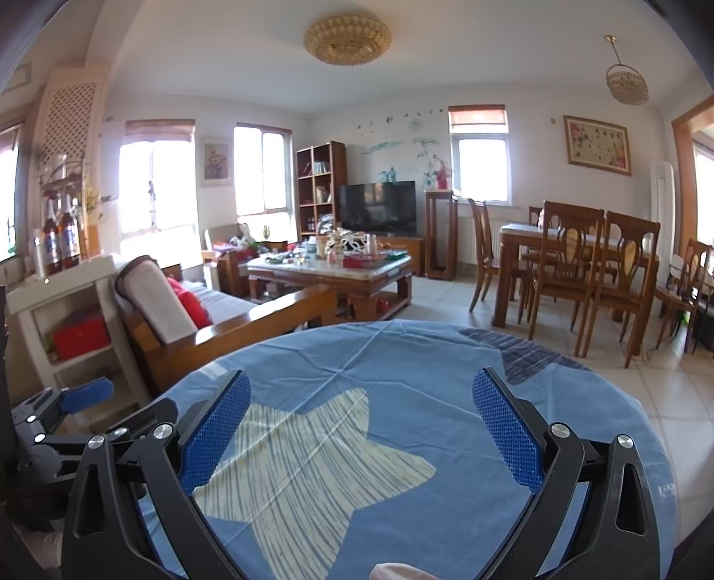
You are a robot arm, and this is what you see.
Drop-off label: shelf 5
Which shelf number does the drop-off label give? The label gives shelf 5.
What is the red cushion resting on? The wooden sofa.
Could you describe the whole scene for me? This is a bright living and dining room with white walls, pale floor tiles and several windows. A wooden sofa, a cluttered coffee table, a television and a bookcase fill the left and centre, while a dining table with wooden chairs stands on the right. In the foreground, black gripper jaws with blue pads reach over a surface covered in blue cloth with a pale star pattern.
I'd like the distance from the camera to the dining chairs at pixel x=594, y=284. 4.3 feet.
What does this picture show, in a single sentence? It shows a furnished home living and dining area seen past black gripper jaws with blue pads above a blue star-patterned cloth.
